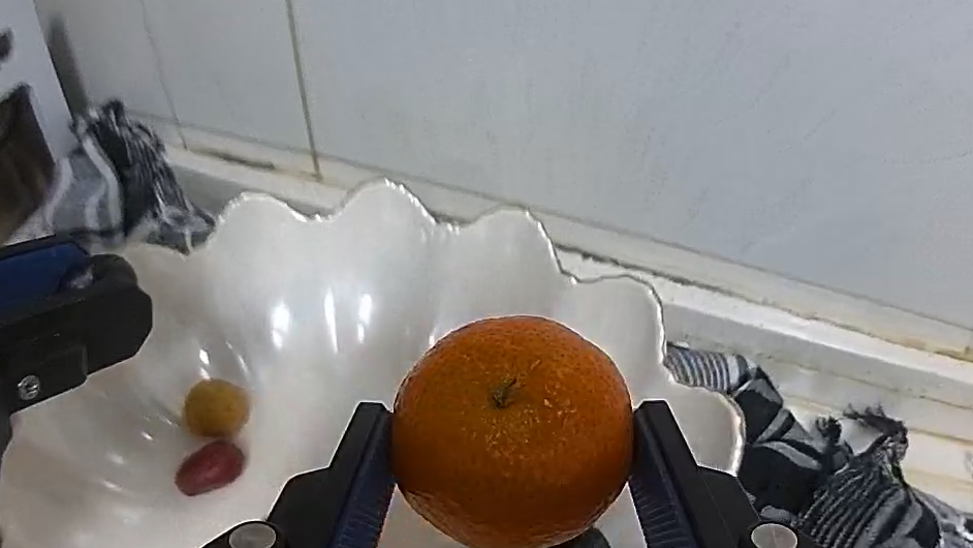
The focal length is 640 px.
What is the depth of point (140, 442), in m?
0.23
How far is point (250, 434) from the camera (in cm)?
24.9
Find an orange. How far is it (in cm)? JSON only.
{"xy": [510, 418], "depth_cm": 10.2}
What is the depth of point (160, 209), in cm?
32.4
